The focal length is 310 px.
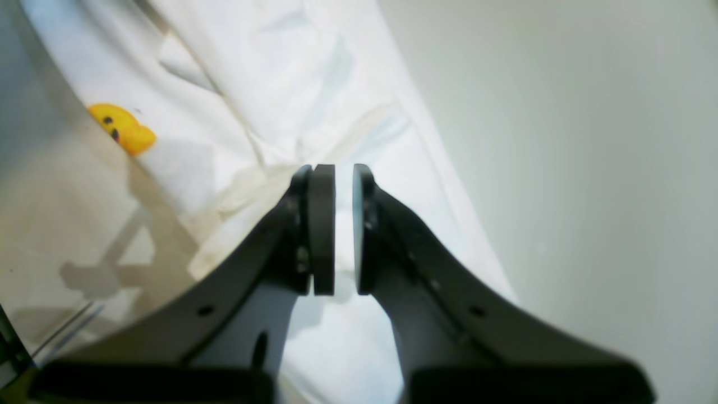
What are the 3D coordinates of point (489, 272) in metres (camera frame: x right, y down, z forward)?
(0.094, 0.050, 0.219)

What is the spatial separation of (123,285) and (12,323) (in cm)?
6.0

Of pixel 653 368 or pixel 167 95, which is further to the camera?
pixel 653 368

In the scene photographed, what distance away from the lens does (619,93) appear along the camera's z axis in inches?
8.59

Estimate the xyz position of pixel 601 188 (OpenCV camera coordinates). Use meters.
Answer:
(0.178, -0.010, 0.224)

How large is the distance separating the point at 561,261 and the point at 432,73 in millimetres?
165

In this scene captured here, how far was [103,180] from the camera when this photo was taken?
0.547 ft

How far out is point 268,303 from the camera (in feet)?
0.241

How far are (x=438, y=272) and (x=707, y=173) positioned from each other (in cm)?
30.8

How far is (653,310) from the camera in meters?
0.244

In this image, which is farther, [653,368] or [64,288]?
[653,368]

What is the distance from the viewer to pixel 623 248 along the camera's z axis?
0.232 m

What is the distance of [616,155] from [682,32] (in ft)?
0.339

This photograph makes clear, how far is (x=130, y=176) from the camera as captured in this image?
169mm

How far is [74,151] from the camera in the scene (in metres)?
0.164

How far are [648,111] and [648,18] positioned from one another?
6.5 centimetres

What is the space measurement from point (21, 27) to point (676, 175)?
1.421ft

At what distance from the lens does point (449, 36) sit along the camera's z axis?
19.8 centimetres

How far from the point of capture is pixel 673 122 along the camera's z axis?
0.227 meters

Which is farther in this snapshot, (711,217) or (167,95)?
(711,217)

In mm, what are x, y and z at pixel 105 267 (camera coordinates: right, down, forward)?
(-141, 37, 171)
